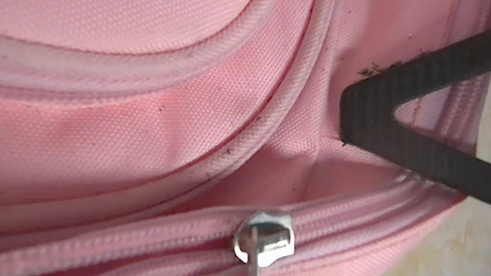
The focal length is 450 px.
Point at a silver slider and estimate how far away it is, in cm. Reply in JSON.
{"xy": [263, 244], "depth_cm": 9.6}
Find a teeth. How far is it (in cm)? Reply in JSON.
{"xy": [366, 214], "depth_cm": 11.9}
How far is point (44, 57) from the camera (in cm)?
7.9
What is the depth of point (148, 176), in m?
0.097
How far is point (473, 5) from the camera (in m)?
0.144
